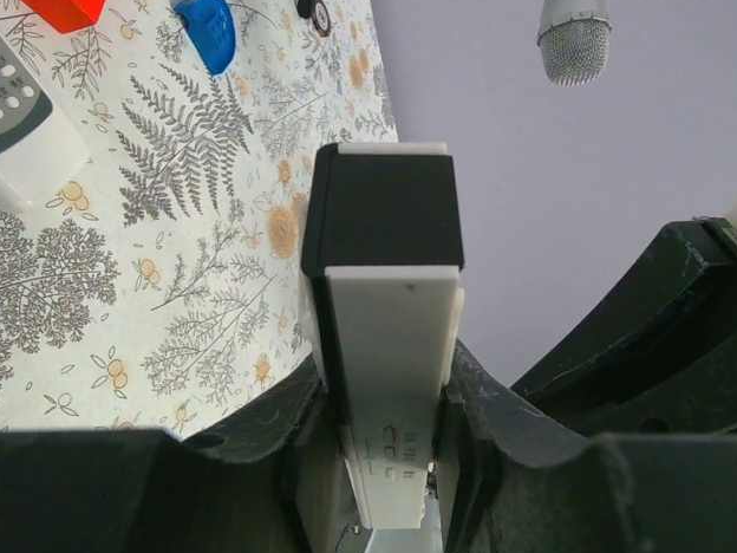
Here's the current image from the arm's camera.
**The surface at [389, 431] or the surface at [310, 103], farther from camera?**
The surface at [310, 103].

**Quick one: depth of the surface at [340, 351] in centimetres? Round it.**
9 cm.

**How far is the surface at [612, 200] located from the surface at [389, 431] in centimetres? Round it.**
72 cm.

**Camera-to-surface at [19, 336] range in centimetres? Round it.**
24 cm.

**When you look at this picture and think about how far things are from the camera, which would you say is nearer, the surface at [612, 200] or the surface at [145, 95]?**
The surface at [145, 95].

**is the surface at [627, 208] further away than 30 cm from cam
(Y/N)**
Y.

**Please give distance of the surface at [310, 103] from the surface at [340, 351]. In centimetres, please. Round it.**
47 cm.

